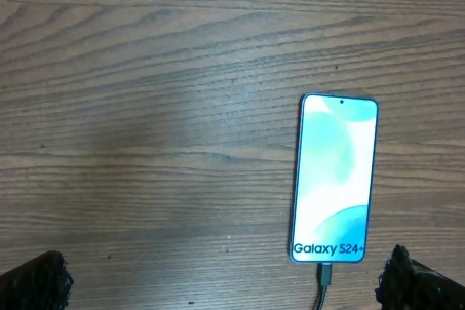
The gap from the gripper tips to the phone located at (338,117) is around twenty-four centimetres.
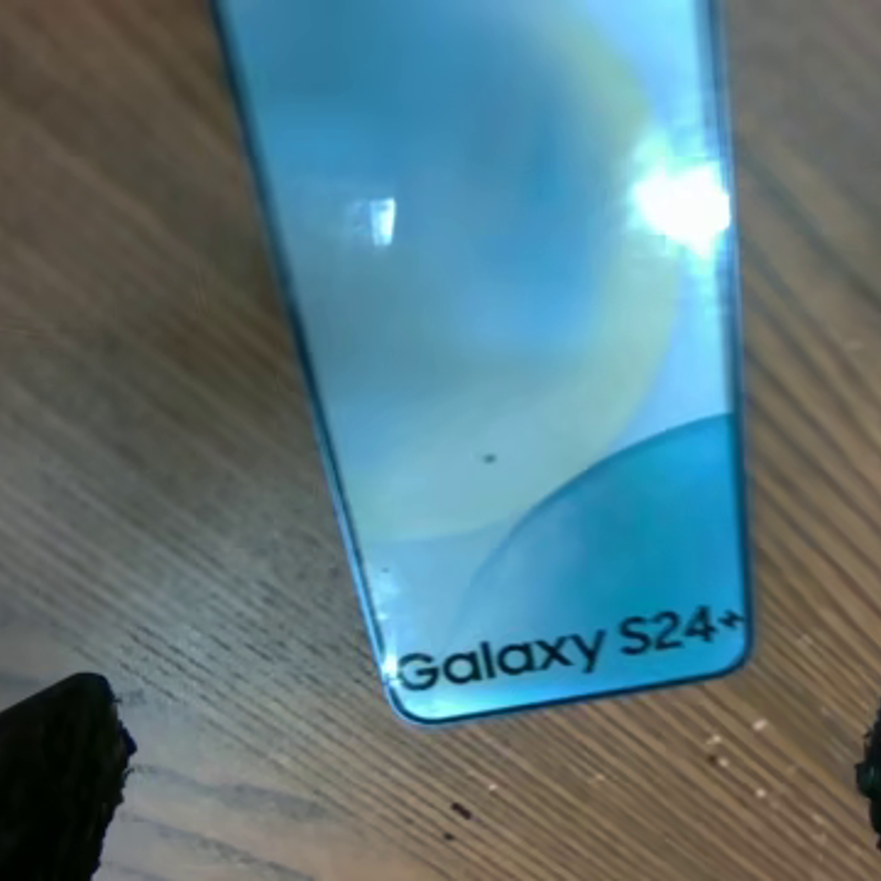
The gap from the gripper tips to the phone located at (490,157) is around nine centimetres.
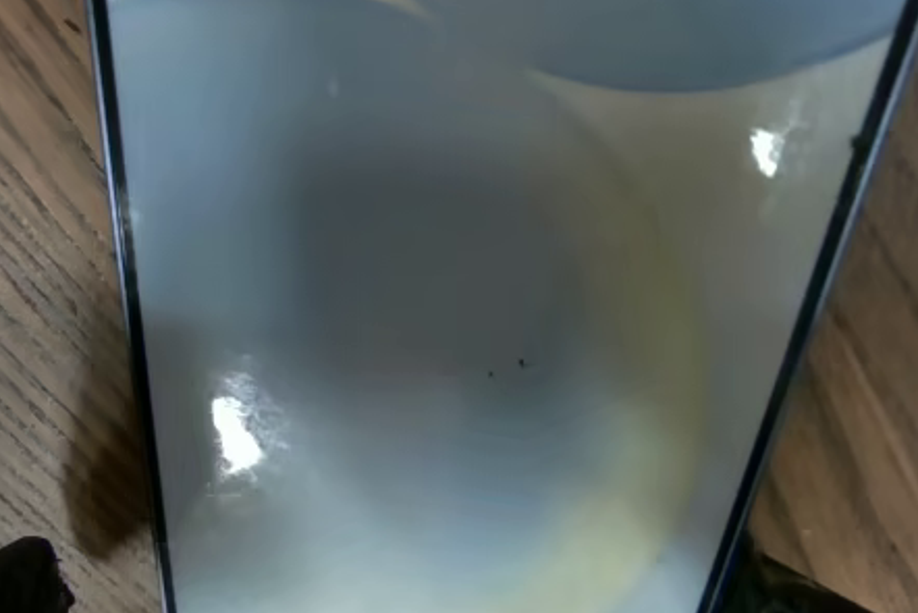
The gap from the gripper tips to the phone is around six centimetres.
